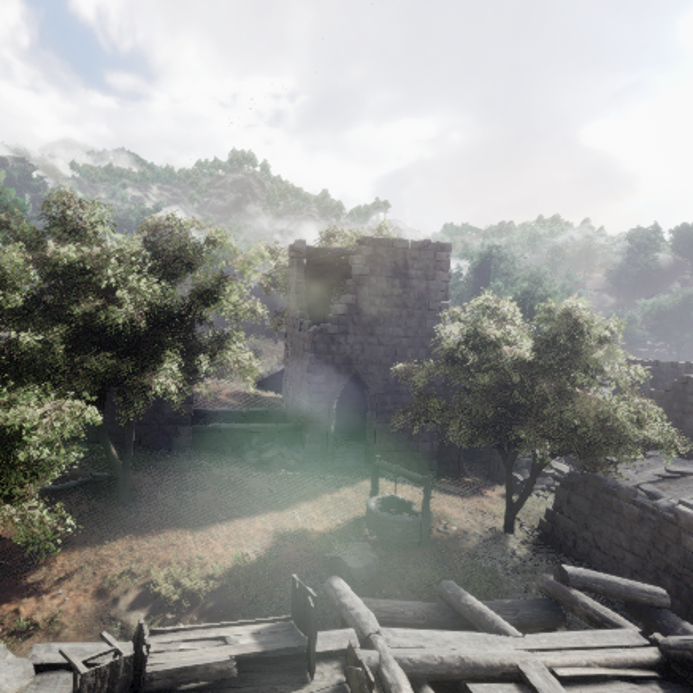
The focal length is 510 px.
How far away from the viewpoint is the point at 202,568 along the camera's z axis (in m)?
12.1

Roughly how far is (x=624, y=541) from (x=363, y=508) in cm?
725

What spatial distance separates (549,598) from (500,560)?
4185 millimetres

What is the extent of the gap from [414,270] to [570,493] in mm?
10462

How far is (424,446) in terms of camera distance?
22727 millimetres

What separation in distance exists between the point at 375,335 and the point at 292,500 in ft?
26.3

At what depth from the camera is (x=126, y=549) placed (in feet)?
40.3

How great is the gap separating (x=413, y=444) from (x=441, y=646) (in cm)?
1525

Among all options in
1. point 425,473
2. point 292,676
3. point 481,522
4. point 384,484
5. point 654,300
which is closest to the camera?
point 292,676

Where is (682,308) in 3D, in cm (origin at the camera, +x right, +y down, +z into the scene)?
(5025, -570, 8036)

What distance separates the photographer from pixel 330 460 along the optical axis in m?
21.6

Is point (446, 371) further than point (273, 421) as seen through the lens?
No

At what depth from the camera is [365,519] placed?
16.1 meters

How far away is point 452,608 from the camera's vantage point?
9672 millimetres

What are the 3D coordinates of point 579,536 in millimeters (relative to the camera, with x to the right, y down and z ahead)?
(6703, 5545, 15396)

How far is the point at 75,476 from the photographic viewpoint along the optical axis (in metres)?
15.4

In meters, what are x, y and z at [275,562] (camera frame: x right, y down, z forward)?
(-1.79, 5.27, 12.36)

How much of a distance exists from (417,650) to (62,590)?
8317 millimetres

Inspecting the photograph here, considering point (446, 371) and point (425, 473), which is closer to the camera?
point (446, 371)

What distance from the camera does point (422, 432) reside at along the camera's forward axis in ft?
74.4

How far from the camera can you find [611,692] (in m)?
7.25

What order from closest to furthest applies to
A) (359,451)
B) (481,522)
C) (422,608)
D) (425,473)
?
(422,608) < (481,522) < (425,473) < (359,451)

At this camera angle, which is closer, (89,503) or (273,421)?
(89,503)
